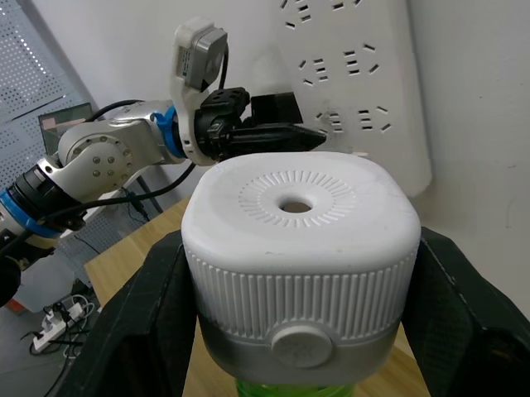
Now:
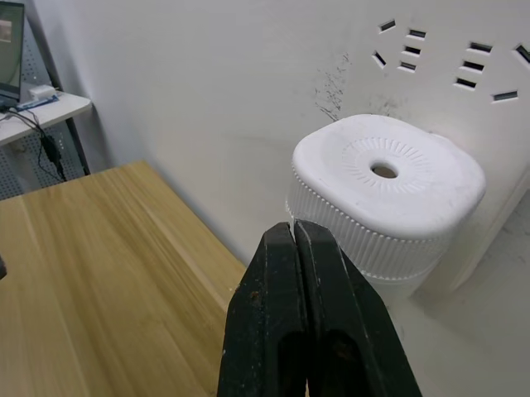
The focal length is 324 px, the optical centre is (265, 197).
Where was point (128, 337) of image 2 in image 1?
hidden
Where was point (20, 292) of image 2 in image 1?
hidden
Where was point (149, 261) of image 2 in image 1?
hidden
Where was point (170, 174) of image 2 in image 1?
hidden
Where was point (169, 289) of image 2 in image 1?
hidden
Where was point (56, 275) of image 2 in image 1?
hidden
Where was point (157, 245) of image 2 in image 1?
hidden
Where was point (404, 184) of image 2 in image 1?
moved
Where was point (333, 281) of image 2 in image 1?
on the gripper
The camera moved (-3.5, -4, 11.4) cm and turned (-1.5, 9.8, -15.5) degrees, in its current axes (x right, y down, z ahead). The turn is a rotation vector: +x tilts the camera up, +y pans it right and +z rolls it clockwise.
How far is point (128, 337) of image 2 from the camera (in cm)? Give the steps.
Match in image 1: hidden, so can't triangulate
Depth by eye ~ 32.6 cm
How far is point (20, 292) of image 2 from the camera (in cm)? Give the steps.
Match in image 1: hidden, so can't triangulate
Depth by eye ~ 36.1 cm
